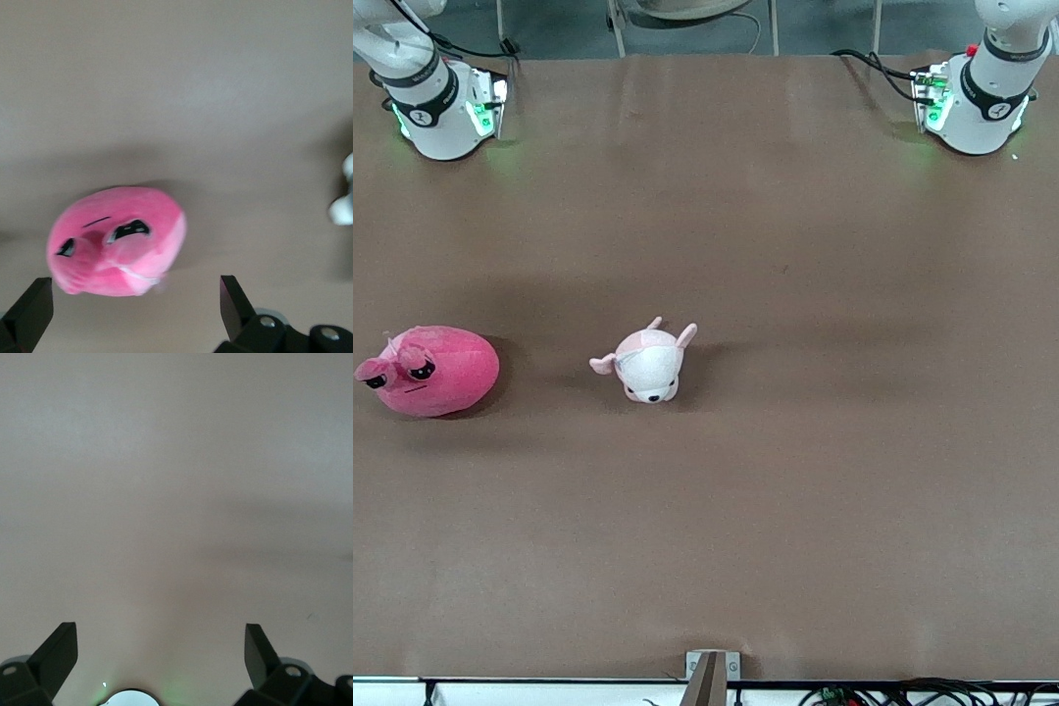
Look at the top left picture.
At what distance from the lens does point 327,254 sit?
1.543 feet

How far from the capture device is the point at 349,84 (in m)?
0.421

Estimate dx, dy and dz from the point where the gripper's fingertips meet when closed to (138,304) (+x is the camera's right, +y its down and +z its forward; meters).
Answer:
(-0.043, 0.161, 0.324)

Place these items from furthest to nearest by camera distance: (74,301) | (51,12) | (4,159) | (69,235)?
1. (74,301)
2. (4,159)
3. (51,12)
4. (69,235)

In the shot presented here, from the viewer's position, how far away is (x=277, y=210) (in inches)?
17.94

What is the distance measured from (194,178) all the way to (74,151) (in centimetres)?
19.2

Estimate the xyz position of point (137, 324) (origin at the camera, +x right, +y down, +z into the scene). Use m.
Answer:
(-0.068, 0.261, 0.494)

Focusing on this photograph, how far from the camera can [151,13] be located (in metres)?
0.400

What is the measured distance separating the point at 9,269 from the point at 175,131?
0.374m

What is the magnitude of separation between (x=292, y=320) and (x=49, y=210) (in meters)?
0.449

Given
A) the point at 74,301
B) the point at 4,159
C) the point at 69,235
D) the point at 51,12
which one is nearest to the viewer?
the point at 69,235

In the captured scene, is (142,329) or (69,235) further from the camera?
(142,329)

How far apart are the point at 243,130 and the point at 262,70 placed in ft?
0.287

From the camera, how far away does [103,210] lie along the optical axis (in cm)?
33.6

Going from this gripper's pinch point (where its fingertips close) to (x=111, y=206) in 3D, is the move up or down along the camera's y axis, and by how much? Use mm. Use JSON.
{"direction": "up", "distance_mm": 24}

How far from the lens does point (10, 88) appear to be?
0.417 meters

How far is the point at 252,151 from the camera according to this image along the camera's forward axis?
0.438 meters

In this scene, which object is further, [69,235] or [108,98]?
[108,98]

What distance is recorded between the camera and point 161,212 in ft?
1.177

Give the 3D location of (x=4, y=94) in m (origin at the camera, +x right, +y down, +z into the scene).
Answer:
(-0.266, -0.127, 0.418)

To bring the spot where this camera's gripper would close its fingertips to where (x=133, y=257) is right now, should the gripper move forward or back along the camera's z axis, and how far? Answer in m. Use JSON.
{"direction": "forward", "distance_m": 0.110}

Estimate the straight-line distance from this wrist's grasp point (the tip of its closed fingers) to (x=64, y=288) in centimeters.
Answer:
15.4

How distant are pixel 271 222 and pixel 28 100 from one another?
0.422 m

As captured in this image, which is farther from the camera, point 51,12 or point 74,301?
point 74,301

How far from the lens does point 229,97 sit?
42.3cm

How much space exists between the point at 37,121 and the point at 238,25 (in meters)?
0.329

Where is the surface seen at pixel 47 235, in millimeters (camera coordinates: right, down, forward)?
(-217, 98, 462)
